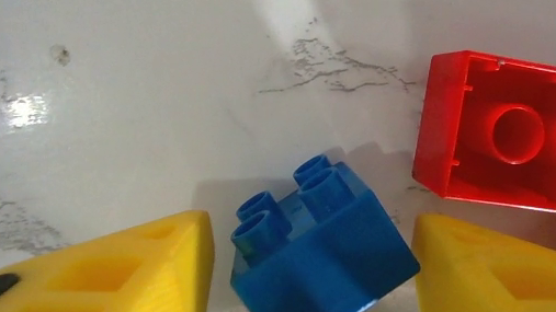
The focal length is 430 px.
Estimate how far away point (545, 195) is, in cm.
9.7
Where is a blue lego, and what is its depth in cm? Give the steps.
Pixel: (321, 251)
Edges: (241, 298), (381, 206)
Span in the image = sqrt((381 - 241)**2 + (298 - 206)**2) = 168 px
Physical span ~ 3.3 cm
Distance = focal length * physical span / span in the image = 430 * 3.3 / 168 = 8.4 cm
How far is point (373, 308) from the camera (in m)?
0.114
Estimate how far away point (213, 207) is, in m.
0.108
